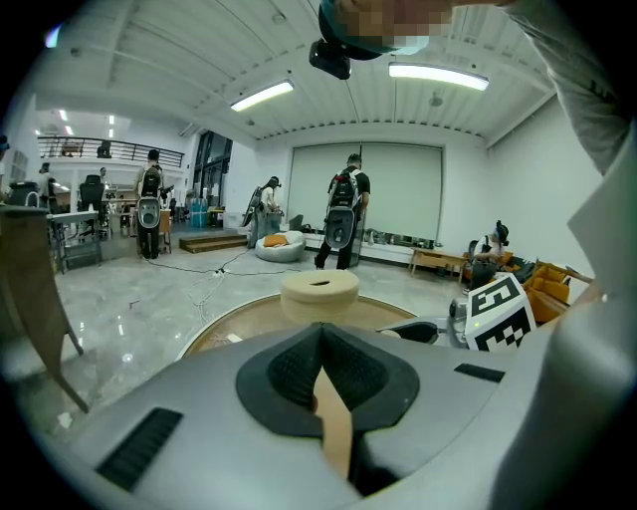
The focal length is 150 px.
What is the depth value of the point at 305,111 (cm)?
Maybe 247.2 cm.

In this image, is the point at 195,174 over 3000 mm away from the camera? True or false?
true

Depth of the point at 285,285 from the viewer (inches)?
It's roughly 13.5 in from the lens.

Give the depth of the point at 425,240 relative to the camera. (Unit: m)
Approximately 2.826 m.

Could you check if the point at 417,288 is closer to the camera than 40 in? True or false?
false

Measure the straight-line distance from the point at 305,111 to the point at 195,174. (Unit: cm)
Around 690.9 cm, point to point.

